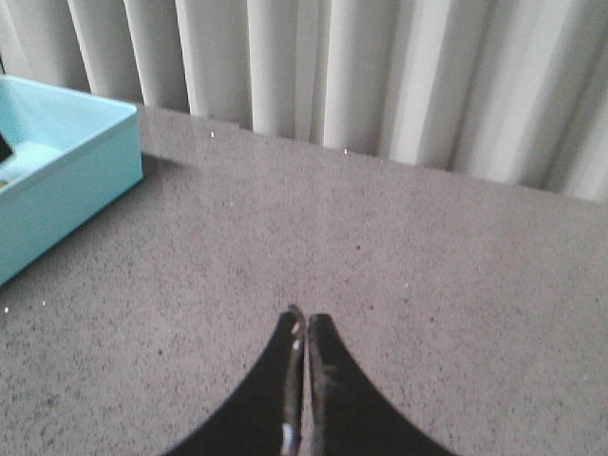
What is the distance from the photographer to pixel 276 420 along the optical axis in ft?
0.229

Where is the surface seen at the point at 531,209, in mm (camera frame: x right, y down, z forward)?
(290, -11, 607)

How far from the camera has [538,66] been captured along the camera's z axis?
56.4cm

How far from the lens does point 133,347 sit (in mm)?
429

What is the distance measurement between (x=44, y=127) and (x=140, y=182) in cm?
16.6

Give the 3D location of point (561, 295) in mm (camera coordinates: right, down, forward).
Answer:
(266, 82, 492)

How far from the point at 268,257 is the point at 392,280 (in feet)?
0.459

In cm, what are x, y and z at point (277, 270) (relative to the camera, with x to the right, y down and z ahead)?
(-3.3, 5.7, 50.9)

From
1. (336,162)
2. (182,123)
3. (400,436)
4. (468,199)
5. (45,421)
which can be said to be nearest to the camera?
(400,436)

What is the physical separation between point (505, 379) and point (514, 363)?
0.021 metres

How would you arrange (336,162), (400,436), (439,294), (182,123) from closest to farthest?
(400,436) → (439,294) → (336,162) → (182,123)

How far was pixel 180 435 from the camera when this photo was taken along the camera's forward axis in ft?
1.202

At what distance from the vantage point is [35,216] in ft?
1.597

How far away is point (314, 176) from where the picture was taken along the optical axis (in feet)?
2.155

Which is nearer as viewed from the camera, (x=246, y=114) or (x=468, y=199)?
(x=468, y=199)

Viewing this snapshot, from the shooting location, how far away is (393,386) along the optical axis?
405 millimetres

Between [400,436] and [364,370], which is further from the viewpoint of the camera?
[364,370]

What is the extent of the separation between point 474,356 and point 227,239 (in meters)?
0.291

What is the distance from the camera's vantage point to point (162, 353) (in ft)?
1.389

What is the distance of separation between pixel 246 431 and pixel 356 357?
0.376m

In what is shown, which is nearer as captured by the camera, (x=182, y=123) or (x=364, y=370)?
(x=364, y=370)

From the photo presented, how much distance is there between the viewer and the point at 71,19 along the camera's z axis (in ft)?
2.643

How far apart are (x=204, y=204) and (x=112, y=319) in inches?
7.66
